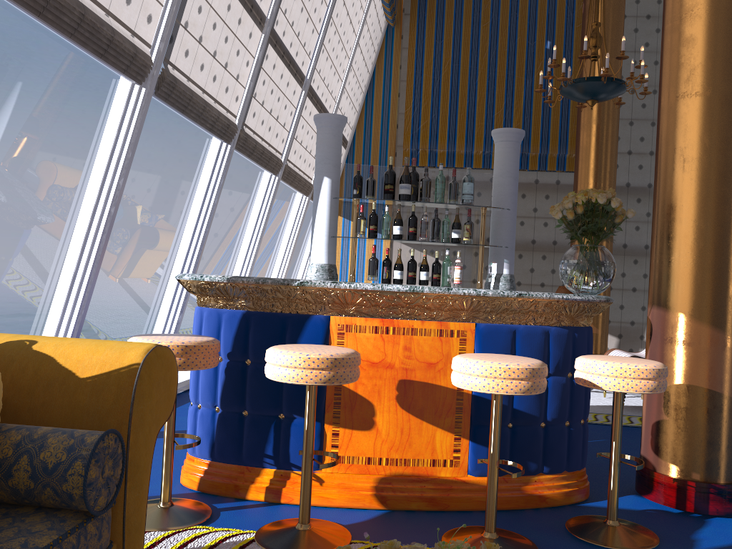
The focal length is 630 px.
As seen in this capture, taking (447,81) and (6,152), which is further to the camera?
(6,152)

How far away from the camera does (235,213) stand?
27.6 meters

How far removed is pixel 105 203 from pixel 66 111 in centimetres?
2202

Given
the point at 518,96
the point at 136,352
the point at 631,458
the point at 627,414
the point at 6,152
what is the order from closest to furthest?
the point at 136,352 → the point at 631,458 → the point at 627,414 → the point at 518,96 → the point at 6,152

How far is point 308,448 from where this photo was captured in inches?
102

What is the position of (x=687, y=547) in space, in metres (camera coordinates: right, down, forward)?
(1.33, 1.15, 2.74)

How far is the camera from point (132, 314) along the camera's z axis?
81.2 ft

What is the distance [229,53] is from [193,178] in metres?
22.5

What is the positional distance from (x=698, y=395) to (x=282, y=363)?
2102mm

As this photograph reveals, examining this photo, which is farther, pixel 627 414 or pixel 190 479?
pixel 627 414

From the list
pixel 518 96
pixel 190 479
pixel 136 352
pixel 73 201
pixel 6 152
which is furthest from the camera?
pixel 73 201

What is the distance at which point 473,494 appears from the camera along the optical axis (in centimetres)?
304

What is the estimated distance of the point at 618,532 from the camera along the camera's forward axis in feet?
9.06

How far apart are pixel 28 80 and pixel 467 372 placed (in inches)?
953

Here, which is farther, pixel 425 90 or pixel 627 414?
pixel 425 90

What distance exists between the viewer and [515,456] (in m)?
3.10

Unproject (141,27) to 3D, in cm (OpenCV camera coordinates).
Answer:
(-134, -142, 356)

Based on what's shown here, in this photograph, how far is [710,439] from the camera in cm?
314

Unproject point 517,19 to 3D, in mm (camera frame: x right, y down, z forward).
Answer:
(2030, -3865, 9369)

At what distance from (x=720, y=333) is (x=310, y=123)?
5.35m

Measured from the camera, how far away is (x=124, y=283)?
2430 centimetres

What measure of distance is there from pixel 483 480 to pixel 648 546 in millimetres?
756

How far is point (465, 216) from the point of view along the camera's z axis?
4424 mm
